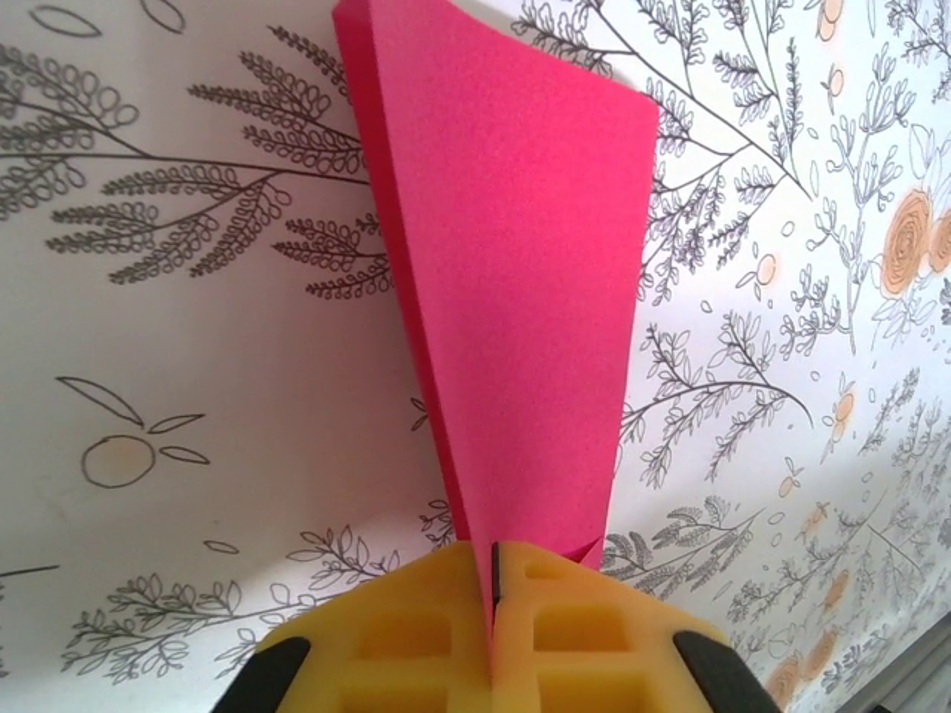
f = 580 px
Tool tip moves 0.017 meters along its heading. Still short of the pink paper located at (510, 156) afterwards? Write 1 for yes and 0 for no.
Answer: 1
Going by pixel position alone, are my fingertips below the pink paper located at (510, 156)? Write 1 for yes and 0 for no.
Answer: 1
